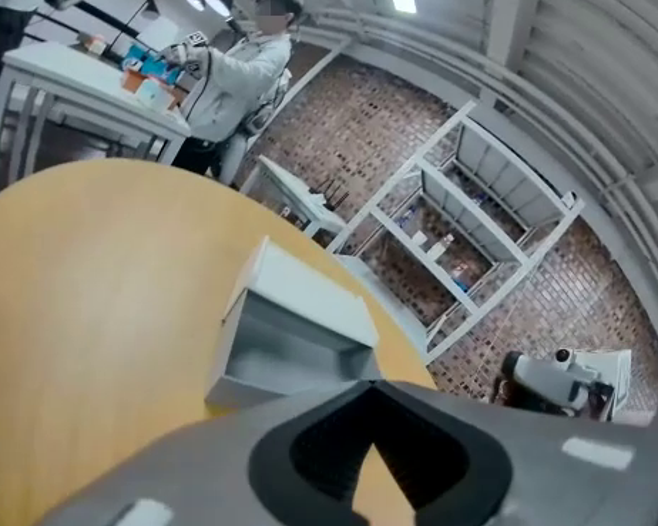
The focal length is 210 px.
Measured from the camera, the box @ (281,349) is 1.0 ft away.
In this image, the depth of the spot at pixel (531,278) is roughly 3.7 ft.
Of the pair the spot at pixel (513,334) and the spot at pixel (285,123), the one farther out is the spot at pixel (285,123).
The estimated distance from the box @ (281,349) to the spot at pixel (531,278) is 5.7 ft.
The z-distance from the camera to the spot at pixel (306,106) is 7.3 ft.
